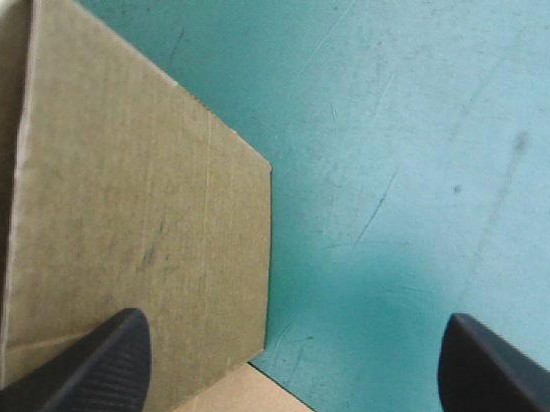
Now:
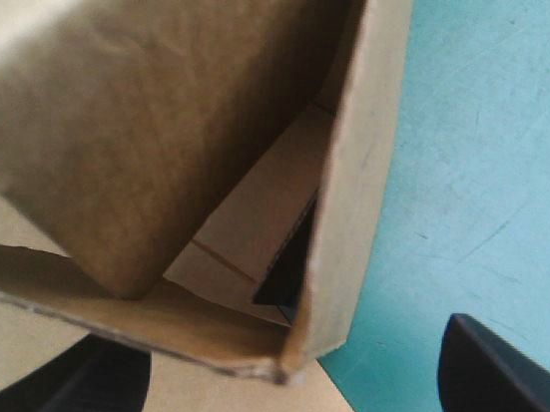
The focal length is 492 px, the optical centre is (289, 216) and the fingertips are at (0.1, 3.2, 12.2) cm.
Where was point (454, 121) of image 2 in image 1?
[313, 118]
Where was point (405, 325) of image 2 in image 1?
[328, 314]
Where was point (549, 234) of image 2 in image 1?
[423, 193]
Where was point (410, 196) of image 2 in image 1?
[297, 199]
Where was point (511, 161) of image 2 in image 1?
[372, 138]
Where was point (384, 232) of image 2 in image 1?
[285, 239]
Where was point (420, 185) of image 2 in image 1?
[302, 186]
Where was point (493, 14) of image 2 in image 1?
[316, 6]
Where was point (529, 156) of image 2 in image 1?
[386, 128]
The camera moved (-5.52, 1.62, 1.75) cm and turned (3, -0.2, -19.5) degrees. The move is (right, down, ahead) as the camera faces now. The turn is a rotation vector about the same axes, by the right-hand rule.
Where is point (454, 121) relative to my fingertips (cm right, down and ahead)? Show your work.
Match in image 1: (313, 118)
Lens distortion: small
Without the rotation = (313, 118) rotated by (-3, 0.2, 19.5) degrees = (341, 158)
Parallax in x = 341 - 454 = -113 px
Pixels from centre = 341 - 289 = 52 px
Depth = (focal length · move right - pixels from centre · move ahead) / parallax = (492 · (-5.52) - 52 · 1.75) / (-113) = (-2715.84 - 91) / (-113) = -2806.84 / (-113) = 24.8 cm
Right of the camera = (x - centre x) · depth / focal length = (454 - 289) · 24.8 / 492 = 8.3 cm
Down from the camera = (y - centre y) · depth / focal length = (121 - 216) · 24.8 / 492 = -4.8 cm
Offset = (right, down, depth) - fingertips = (8.3, -4.8, 24.8) - (0.1, 3.2, 12.2) = (8.2, -8.0, 12.6) cm
If I closed now, would that point be between the fingertips? no
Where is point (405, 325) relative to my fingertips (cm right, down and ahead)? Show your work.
Match in image 1: (328, 314)
Lens distortion: small
Without the rotation = (328, 314) rotated by (-3, 0.2, 19.5) degrees = (290, 348)
Parallax in x = 290 - 405 = -115 px
Pixels from centre = 290 - 289 = 1 px
Depth = (focal length · move right - pixels from centre · move ahead) / parallax = (492 · (-5.52) - 1 · 1.75) / (-115) = (-2715.84 - 1.75) / (-115) = -2717.59 / (-115) = 23.6 cm
Right of the camera = (x - centre x) · depth / focal length = (405 - 289) · 23.6 / 492 = 5.6 cm
Down from the camera = (y - centre y) · depth / focal length = (325 - 216) · 23.6 / 492 = 5.2 cm
Offset = (right, down, depth) - fingertips = (5.6, 5.2, 23.6) - (0.1, 3.2, 12.2) = (5.5, 2.0, 11.4) cm
If I closed now, would that point be between the fingertips? no
